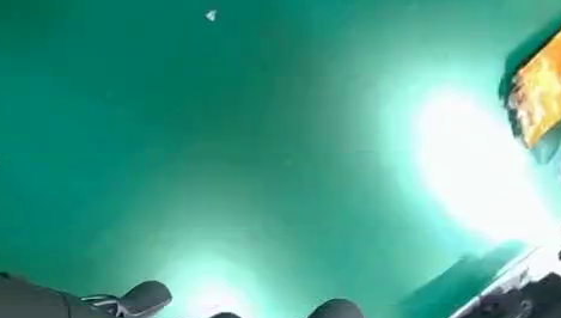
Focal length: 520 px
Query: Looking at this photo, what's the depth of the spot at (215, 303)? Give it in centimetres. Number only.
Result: 38.6
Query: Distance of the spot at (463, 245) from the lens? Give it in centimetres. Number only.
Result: 59.2
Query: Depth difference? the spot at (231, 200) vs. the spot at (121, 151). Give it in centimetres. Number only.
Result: 7.0
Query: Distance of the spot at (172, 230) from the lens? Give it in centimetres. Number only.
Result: 30.6
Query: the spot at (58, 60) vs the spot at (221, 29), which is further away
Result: spot at (221, 29)
